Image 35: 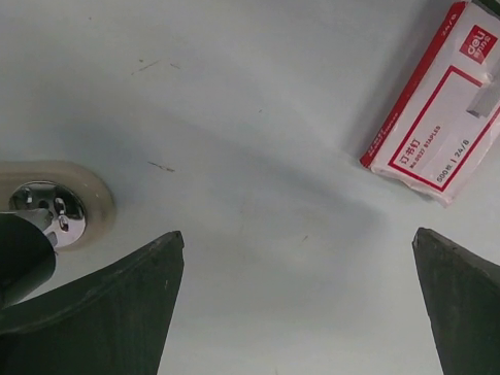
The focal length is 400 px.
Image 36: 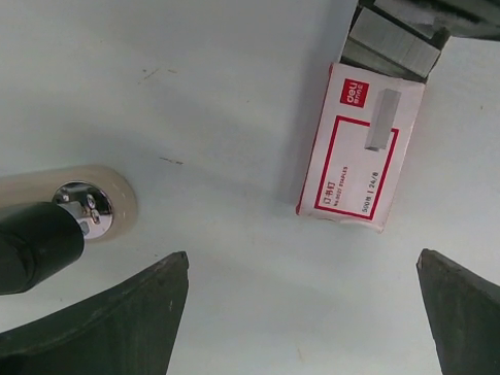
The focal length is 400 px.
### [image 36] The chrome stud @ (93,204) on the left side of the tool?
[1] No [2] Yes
[2] Yes

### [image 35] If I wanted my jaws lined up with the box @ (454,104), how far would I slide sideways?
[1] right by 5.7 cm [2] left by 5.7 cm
[1] right by 5.7 cm

